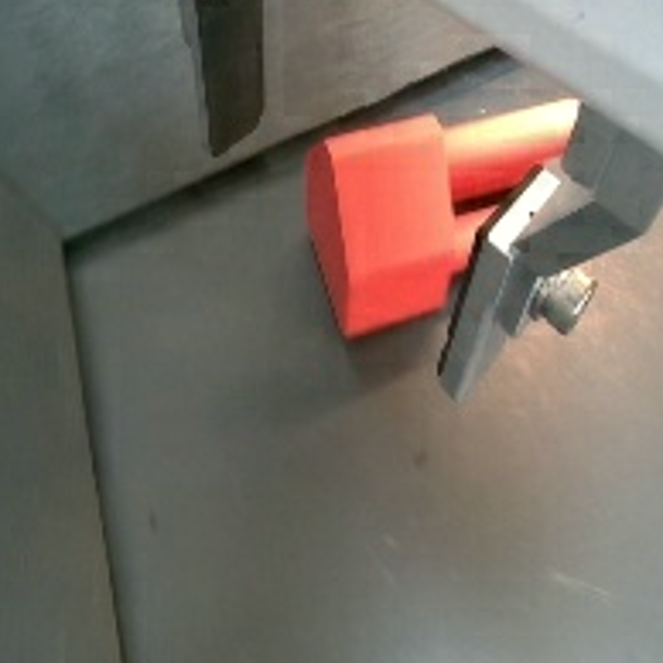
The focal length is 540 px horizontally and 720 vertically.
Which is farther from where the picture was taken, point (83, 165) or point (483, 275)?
point (83, 165)

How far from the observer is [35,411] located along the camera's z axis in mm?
173

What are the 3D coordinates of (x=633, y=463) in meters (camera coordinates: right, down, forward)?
(0.101, 0.033, 0.184)

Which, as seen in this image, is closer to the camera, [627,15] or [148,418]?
[627,15]

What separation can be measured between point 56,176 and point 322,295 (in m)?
0.122

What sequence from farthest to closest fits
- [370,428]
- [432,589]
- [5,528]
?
[370,428]
[432,589]
[5,528]

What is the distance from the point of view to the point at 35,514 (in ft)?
0.508

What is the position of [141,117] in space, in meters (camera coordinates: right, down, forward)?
(-0.084, -0.071, 0.231)

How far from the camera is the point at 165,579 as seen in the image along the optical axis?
0.558 ft

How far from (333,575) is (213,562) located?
0.128 feet

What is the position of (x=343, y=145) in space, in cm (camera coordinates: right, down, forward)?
(0.4, -4.7, 18.0)

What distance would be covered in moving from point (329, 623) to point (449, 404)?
7.1cm

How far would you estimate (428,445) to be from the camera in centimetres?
18.8

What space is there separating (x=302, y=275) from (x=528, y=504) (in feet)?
0.354

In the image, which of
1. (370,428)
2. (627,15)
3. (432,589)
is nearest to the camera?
(627,15)

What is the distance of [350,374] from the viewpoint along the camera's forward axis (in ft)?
0.664

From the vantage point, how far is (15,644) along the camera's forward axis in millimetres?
132

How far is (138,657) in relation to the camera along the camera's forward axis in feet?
0.523

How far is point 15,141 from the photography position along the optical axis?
0.220 m

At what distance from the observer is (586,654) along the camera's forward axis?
0.158 meters

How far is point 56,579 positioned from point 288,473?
0.250ft

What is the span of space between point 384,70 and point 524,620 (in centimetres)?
18.8

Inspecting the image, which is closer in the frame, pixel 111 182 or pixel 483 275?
pixel 483 275
